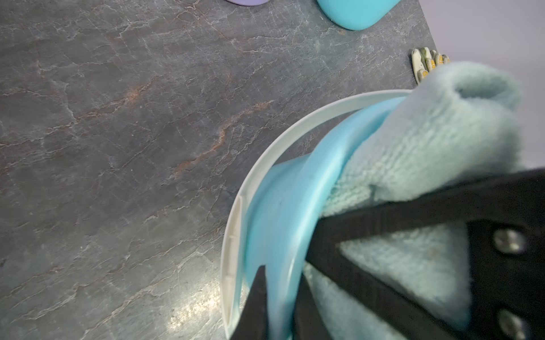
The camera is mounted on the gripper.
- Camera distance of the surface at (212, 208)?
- 249 mm.
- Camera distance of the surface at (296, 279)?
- 67 mm.
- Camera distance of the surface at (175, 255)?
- 227 mm.
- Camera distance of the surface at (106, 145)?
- 218 mm.
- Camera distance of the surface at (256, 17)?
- 312 mm.
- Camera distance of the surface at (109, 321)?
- 199 mm.
